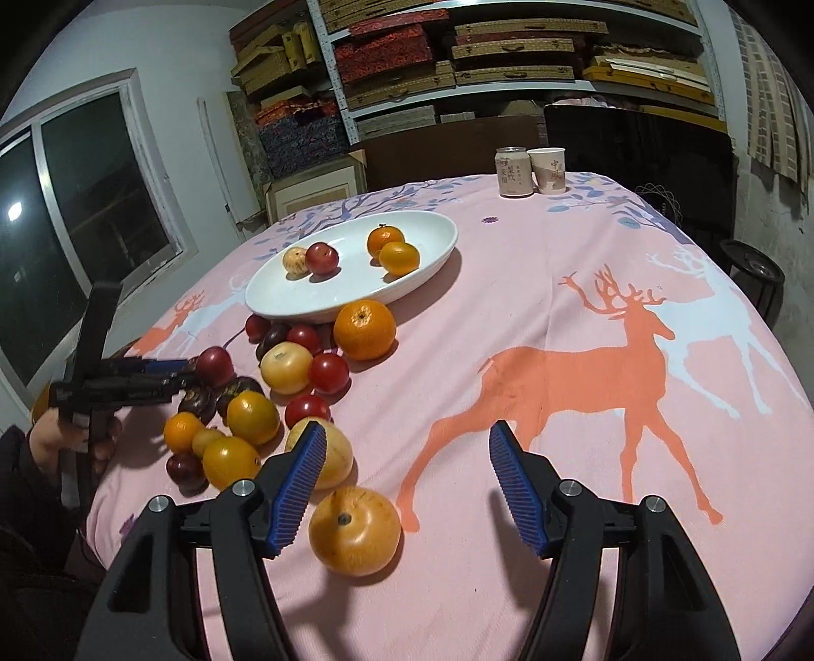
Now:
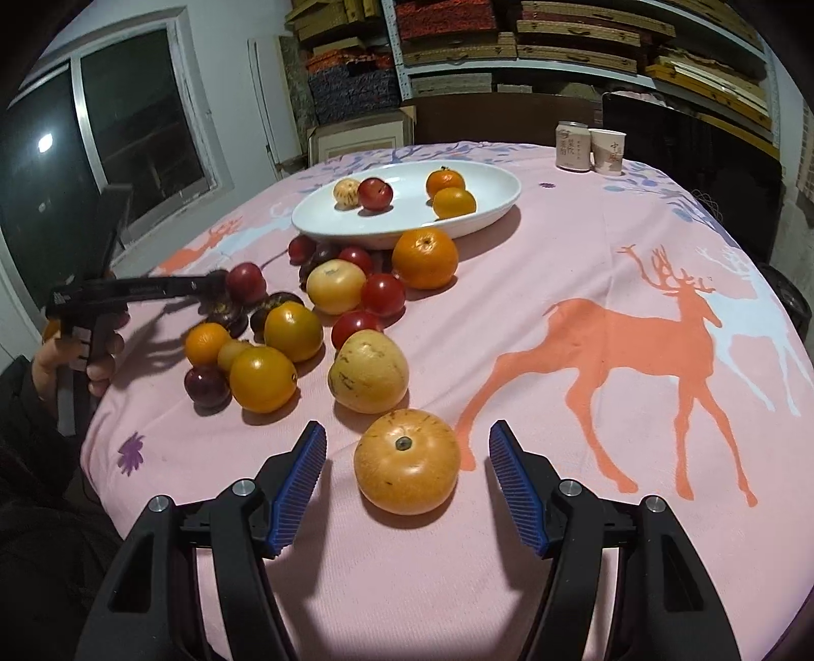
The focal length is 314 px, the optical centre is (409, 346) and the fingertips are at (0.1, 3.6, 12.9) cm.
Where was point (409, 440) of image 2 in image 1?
[348, 516]
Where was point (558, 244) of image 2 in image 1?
[498, 287]
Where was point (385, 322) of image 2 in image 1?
[333, 399]
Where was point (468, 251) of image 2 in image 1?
[410, 311]
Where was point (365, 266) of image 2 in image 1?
[311, 344]
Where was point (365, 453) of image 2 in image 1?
[314, 528]
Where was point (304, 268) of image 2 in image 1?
[259, 349]
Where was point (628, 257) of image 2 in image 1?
[568, 287]
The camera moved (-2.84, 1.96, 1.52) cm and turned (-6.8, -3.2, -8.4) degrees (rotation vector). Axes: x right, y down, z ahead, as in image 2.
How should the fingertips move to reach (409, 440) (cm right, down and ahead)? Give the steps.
Match in image 1: (348, 516)
Lens distortion: too large to triangulate
Depth by eye ≈ 11.1 cm
Right of the camera = (x − centre x) × depth / focal length = (409 − 409) × 11.1 / 314 = 0.0 cm
Down from the camera = (y − centre y) × depth / focal length = (440 − 346) × 11.1 / 314 = 3.3 cm
Offset = (right, down, depth) − fingertips = (0.0, 3.3, 11.1) − (0.1, 3.6, 12.9) = (-0.1, -0.3, -1.8) cm
Would closing now pinch that exact spot? yes
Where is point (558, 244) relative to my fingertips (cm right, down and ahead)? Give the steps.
Match in image 1: (498, 287)
Lens distortion: too large to triangulate
Depth by eye ≈ 25.0 cm
Right of the camera ≈ 13.5 cm
Down from the camera ≈ -9.3 cm
Offset = (right, down, depth) − fingertips = (13.5, -9.3, 25.0) − (0.1, 3.6, 12.9) = (13.4, -12.9, 12.1) cm
Would closing now pinch that exact spot? no
